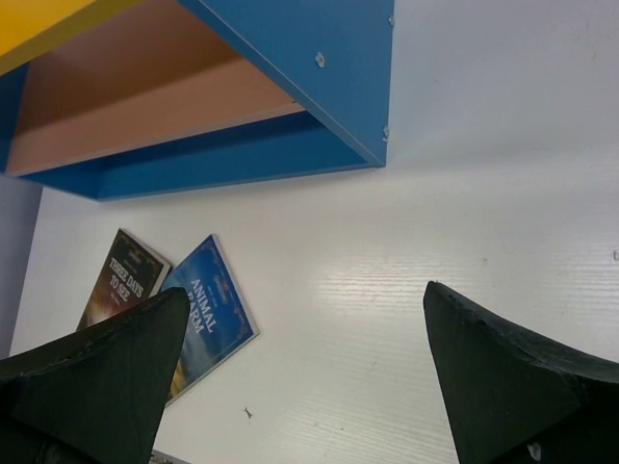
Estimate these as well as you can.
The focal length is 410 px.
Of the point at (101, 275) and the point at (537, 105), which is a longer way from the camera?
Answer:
The point at (101, 275).
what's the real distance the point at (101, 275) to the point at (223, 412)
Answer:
30.5 cm.
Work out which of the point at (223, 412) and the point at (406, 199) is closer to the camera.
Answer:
The point at (406, 199).
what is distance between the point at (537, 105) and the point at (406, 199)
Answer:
13.5 cm.
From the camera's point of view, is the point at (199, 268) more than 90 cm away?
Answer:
Nope.
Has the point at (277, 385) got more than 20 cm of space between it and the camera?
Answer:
Yep.
